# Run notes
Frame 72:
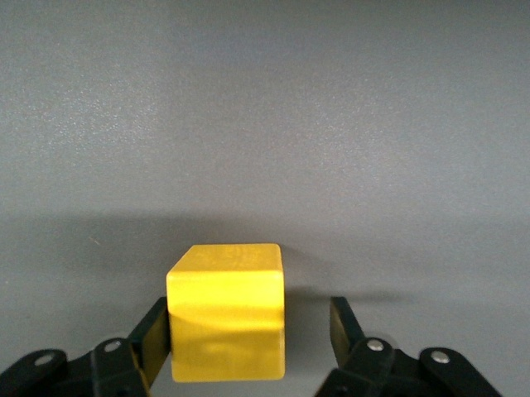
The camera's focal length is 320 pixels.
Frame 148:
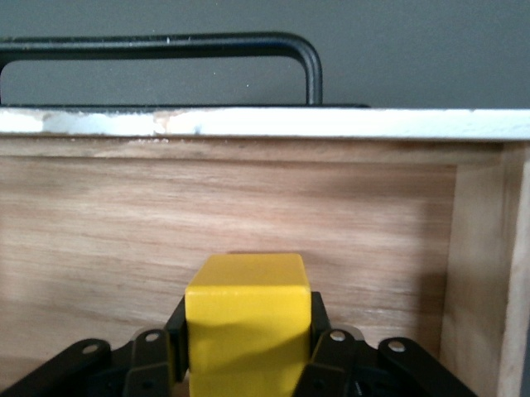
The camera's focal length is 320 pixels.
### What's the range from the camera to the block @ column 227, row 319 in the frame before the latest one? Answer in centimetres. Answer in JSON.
{"result_cm": 13.0}

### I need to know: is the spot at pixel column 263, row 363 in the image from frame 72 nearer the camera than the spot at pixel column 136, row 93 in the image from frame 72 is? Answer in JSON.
{"result": true}

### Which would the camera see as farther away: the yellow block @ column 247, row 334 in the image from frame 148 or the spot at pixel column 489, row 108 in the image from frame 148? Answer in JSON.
{"result": "spot at pixel column 489, row 108 in the image from frame 148"}

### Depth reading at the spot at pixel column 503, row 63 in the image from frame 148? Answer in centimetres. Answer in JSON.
{"result_cm": 25.8}

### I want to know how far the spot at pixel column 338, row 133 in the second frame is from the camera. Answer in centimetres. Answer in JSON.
{"result_cm": 10.2}

